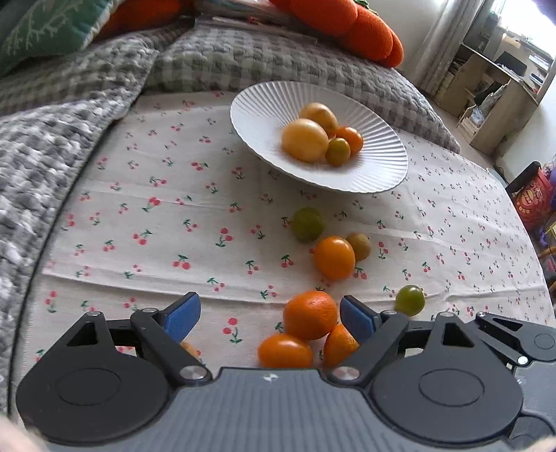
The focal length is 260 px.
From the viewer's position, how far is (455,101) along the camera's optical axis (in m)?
1.644

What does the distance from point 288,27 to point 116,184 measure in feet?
1.629

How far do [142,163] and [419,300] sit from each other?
0.294 meters

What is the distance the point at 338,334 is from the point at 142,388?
0.444 ft

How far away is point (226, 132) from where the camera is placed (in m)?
0.288

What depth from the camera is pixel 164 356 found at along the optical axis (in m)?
0.066

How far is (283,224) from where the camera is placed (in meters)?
0.230

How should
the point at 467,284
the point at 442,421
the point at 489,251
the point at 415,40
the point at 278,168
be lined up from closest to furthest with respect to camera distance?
the point at 442,421, the point at 278,168, the point at 467,284, the point at 489,251, the point at 415,40

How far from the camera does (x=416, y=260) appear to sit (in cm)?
23.7

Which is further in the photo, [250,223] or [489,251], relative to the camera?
[489,251]

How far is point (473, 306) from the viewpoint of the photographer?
0.223 meters

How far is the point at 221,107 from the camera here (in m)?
0.309

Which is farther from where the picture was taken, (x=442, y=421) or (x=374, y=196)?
(x=374, y=196)

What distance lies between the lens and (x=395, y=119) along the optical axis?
1.245ft

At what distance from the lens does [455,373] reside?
0.047 m

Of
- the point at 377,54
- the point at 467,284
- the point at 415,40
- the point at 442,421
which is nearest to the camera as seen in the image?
the point at 442,421

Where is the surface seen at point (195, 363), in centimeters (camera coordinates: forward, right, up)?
(6.5, -2.1, -3.6)

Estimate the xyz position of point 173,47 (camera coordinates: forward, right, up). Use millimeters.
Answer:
(304, -151, 297)

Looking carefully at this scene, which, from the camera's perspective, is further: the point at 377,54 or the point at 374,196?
the point at 377,54

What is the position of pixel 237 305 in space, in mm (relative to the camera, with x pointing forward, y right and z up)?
(183, -24, -49)

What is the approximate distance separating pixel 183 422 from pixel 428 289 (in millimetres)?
251

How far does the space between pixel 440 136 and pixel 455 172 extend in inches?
3.23

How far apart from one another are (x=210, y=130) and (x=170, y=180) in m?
0.093
